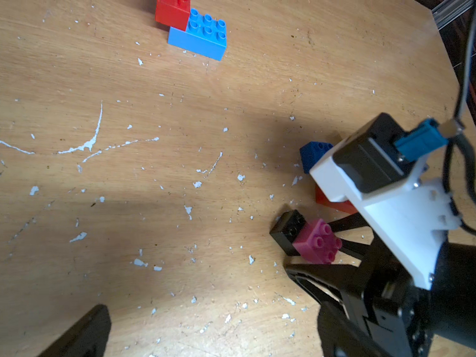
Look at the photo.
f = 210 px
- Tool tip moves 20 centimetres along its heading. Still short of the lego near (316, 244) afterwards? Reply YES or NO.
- NO
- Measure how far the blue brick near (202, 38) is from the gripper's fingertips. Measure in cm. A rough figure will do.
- I'd put it at 25 centimetres.
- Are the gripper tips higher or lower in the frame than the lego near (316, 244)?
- The gripper tips are lower in the frame.
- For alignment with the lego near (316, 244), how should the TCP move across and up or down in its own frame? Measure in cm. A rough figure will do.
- Shift 10 centimetres right and 4 centimetres down.
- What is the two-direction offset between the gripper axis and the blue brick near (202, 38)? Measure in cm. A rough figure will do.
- Go 1 centimetre left and 12 centimetres up.
